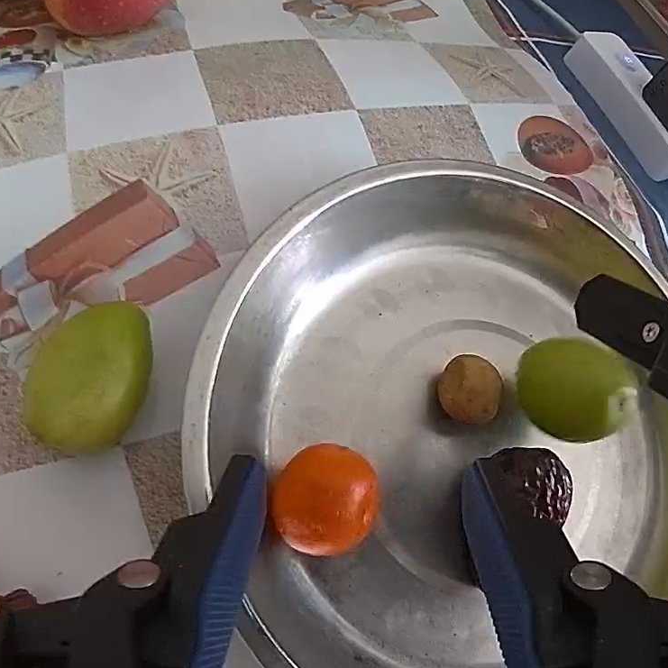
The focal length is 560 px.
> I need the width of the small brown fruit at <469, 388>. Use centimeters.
Approximately 3 cm
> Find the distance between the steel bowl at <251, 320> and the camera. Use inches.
Approximately 7 in
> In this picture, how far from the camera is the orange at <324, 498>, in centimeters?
Approximately 16 cm
